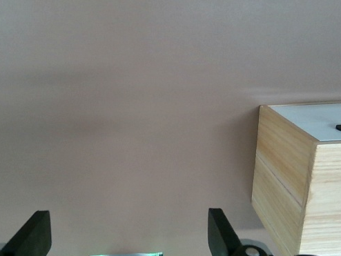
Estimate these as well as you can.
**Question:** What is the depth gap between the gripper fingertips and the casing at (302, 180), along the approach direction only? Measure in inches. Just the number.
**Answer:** 9.8

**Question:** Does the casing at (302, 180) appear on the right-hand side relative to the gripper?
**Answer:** yep

